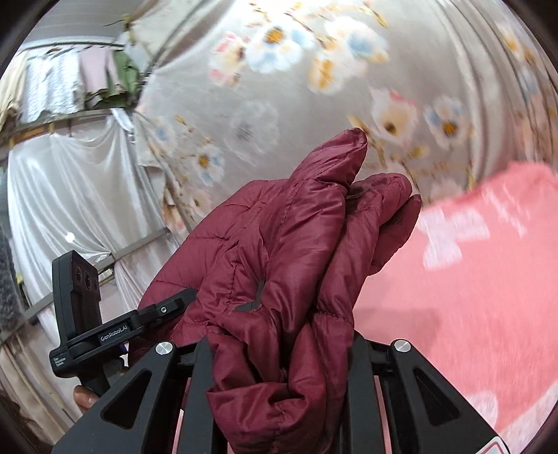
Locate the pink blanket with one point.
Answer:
[471,279]

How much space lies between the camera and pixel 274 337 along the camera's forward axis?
7.8 cm

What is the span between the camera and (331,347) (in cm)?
7.2

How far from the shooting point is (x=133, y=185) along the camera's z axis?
825mm

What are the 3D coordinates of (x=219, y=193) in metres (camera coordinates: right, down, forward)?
(-0.243, -0.164, 0.826)

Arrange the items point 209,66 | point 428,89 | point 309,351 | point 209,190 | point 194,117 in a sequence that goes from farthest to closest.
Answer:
1. point 209,190
2. point 194,117
3. point 209,66
4. point 428,89
5. point 309,351

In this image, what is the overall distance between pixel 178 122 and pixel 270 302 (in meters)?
0.89

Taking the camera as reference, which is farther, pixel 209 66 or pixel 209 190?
pixel 209 190

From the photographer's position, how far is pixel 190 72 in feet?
1.94

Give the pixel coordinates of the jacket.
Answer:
(296, 227)

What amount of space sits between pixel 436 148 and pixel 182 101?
36.08 inches

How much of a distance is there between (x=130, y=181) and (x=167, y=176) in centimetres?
20.0

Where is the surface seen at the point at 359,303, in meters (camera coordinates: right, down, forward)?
(0.192, 0.167, 0.484)

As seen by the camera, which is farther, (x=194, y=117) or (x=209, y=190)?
(x=209, y=190)

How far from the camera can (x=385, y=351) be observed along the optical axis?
7.5 centimetres

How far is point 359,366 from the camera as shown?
0.207ft

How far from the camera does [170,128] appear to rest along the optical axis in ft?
2.44

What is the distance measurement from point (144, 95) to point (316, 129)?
32.62 inches

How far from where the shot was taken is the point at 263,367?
0.241 ft
